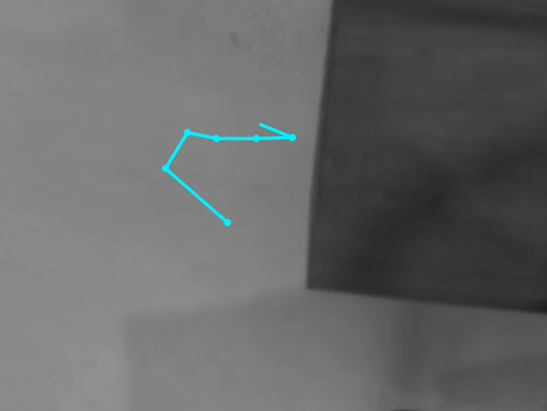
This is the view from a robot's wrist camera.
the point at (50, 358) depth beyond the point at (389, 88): 4.4cm
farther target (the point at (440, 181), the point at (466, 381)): The point at (466, 381)
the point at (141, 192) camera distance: 15.0cm
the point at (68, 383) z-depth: 16.4cm
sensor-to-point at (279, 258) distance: 15.3cm
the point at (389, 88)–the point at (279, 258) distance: 4.5cm
